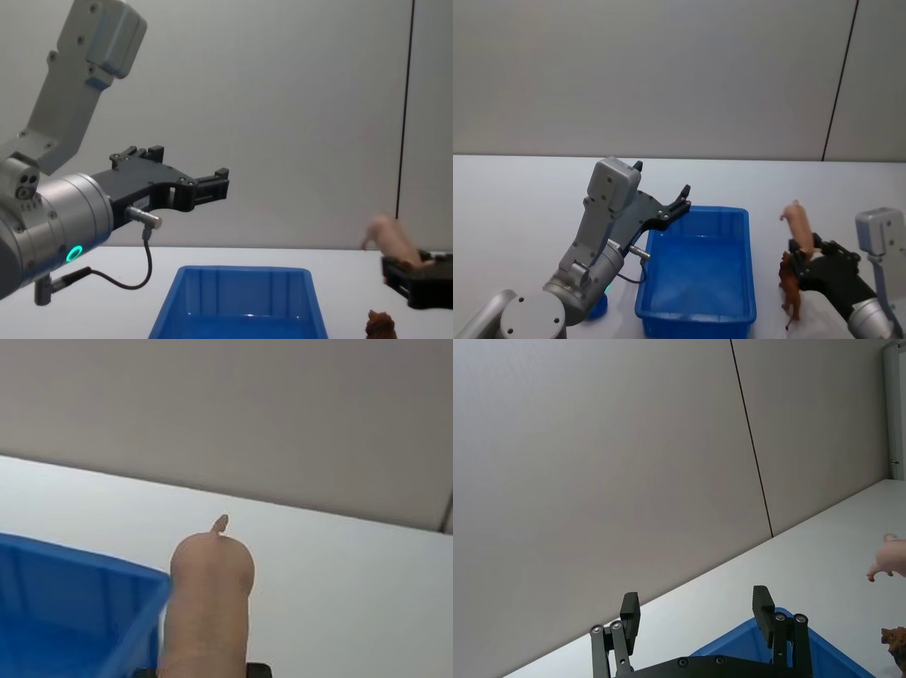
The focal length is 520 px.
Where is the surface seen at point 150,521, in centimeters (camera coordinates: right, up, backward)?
(-7.9, -1.4, -54.4)

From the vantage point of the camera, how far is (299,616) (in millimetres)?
433

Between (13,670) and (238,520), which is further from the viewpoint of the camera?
(238,520)

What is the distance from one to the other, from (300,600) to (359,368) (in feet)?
0.749

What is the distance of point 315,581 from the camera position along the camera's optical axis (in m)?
0.476

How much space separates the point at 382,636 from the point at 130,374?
374mm

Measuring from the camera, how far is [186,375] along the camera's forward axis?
22.03 inches

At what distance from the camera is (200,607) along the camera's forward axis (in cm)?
16.3

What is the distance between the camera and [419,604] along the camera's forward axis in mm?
457

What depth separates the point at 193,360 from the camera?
550 mm

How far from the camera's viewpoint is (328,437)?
0.551 m

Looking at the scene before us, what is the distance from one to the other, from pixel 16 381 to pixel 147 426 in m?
0.170

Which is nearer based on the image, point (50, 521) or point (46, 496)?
point (50, 521)

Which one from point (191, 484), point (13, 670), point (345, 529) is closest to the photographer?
point (13, 670)

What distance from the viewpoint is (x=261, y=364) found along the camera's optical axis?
0.535 m

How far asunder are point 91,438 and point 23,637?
1.005ft

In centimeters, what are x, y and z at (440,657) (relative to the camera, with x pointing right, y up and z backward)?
(16.4, -11.5, -40.3)

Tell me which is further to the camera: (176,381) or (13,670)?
(176,381)

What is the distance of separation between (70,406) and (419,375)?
37.7cm

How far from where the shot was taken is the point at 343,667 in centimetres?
38.6

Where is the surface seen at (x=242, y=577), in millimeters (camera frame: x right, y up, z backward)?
(5, -23, -171)

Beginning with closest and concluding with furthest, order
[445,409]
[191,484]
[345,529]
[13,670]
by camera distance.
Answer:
[13,670] < [445,409] < [345,529] < [191,484]

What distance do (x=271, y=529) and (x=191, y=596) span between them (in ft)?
1.256
